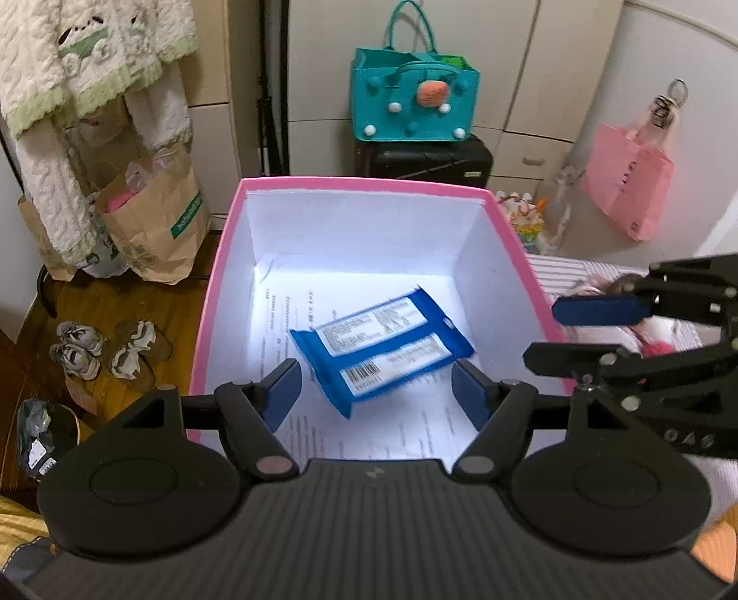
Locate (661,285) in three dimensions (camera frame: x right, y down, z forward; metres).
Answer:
(0.161, 0.000, 0.142)

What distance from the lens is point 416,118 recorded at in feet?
2.435

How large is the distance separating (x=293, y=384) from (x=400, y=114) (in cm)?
74.2

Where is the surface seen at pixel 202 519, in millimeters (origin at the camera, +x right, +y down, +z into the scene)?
(-26, 36, 39)

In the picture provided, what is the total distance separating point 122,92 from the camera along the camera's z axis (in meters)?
0.470

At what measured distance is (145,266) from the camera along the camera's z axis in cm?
82.3

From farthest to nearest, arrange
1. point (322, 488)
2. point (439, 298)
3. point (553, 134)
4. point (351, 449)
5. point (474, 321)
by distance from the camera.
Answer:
point (553, 134), point (439, 298), point (474, 321), point (351, 449), point (322, 488)

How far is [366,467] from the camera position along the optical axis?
0.194ft

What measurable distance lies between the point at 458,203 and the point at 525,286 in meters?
0.093

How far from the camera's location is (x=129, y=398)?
0.813m

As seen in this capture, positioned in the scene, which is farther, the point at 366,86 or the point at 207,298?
the point at 366,86

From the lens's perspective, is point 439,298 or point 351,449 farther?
point 439,298

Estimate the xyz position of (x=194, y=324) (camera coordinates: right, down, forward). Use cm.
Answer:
(-57.3, 12.6, 100.0)

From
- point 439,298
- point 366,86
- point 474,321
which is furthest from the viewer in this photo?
point 366,86

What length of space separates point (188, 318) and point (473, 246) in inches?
39.46

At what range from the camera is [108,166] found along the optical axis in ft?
2.778

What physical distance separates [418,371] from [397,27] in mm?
851

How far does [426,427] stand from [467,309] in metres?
0.118

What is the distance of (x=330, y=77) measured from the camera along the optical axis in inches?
30.87

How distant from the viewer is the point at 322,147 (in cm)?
94.6

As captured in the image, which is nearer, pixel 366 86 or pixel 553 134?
pixel 366 86

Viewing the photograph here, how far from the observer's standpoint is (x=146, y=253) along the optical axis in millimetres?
786

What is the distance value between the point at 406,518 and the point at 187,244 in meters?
1.030
